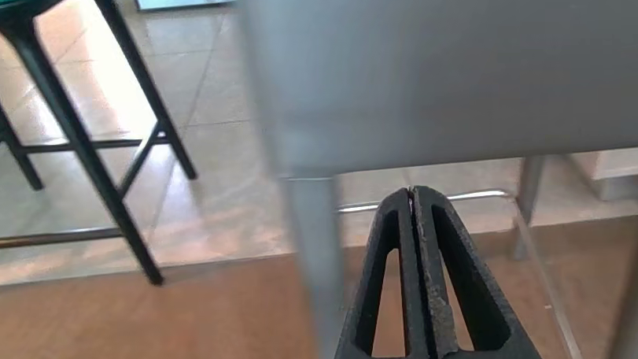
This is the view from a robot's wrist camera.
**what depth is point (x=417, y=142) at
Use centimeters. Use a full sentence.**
From the viewpoint of this photo, point (x=417, y=142) is 35.8cm away.

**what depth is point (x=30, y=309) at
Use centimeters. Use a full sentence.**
From the viewpoint of this photo, point (x=30, y=309) is 104.3cm away.

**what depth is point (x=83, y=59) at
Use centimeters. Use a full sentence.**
From the viewpoint of this photo, point (x=83, y=59) is 209.4cm away.

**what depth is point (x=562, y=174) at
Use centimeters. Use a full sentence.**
From the viewpoint of this photo, point (x=562, y=174) is 118.9cm away.

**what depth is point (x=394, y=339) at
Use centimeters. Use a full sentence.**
From the viewpoint of this photo, point (x=394, y=339) is 88.7cm away.

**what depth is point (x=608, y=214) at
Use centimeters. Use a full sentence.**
From the viewpoint of this photo, point (x=608, y=214) is 105.8cm away.

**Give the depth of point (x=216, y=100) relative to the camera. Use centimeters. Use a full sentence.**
From where the picture was taken, point (x=216, y=100) is about 171.7cm away.

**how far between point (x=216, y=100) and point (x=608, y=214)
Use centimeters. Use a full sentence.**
The distance of point (x=216, y=100) from point (x=608, y=214) is about 122.0cm.

